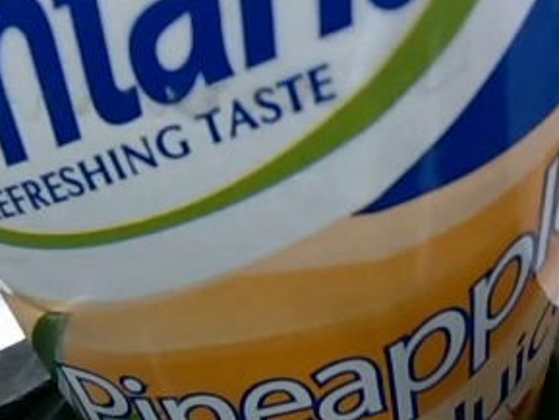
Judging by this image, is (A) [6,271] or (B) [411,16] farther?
(A) [6,271]

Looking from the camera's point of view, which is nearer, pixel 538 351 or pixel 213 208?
pixel 213 208

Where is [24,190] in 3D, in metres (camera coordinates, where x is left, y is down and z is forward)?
(0.021, -0.002, 0.067)

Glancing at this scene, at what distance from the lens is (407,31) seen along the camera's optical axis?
2.23 inches

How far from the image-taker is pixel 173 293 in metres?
0.07

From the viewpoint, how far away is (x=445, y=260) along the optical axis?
70 mm

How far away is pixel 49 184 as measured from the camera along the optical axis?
0.07 m

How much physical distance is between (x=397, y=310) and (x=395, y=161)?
1.7 cm

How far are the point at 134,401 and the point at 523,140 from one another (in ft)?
0.16

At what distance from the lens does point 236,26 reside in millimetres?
56

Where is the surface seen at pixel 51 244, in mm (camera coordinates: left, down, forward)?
(20, 3, 71)

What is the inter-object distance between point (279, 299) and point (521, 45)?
1.22 inches

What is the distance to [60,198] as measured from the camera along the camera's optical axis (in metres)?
0.07

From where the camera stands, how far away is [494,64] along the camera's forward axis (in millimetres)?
60

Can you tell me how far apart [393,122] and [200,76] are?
0.62 inches

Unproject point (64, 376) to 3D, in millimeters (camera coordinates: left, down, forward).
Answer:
(22, 17, 83)

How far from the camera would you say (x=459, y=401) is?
8.3 cm

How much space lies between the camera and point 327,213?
0.07 meters

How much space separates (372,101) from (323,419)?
3.7cm

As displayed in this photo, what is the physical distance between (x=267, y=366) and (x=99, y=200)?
0.91 inches
